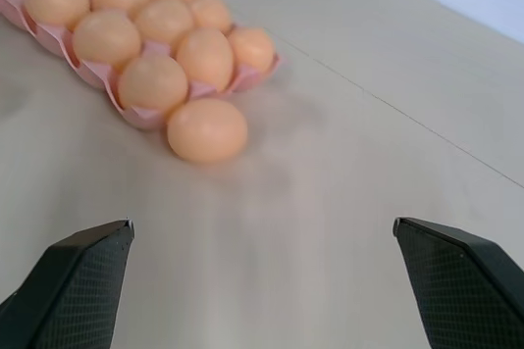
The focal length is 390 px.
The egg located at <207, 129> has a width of 4.7 centimetres.
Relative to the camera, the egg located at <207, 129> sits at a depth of 21.7 centimetres.
